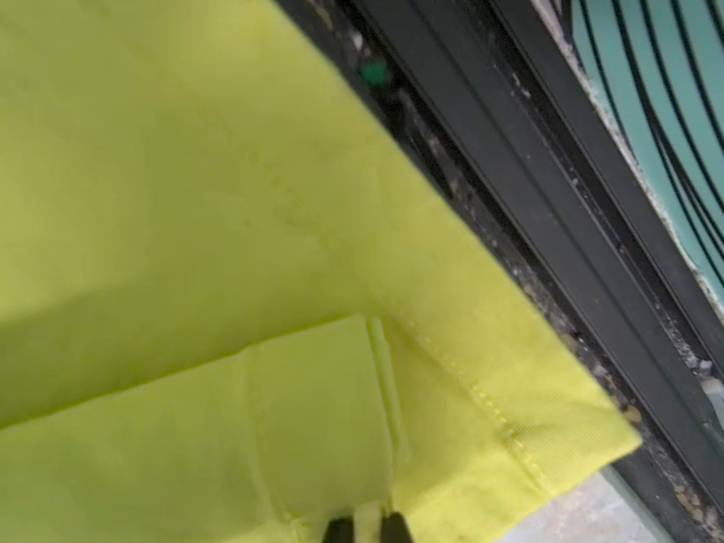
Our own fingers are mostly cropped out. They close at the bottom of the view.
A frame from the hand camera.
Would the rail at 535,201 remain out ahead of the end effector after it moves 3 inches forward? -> no
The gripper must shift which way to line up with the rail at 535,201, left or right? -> right
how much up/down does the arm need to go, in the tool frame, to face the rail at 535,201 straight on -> up 2.1 inches
